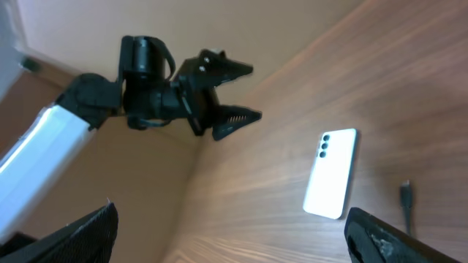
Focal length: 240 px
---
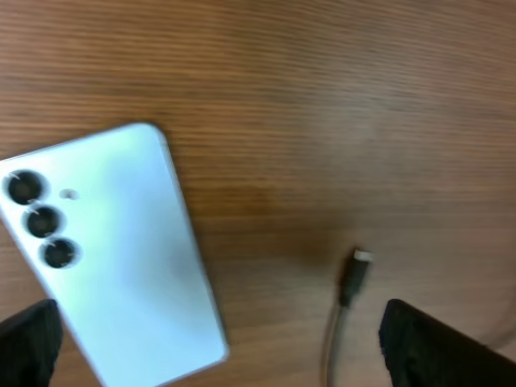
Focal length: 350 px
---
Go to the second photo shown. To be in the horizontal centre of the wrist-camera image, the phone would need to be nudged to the right.
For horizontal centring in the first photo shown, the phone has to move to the left.
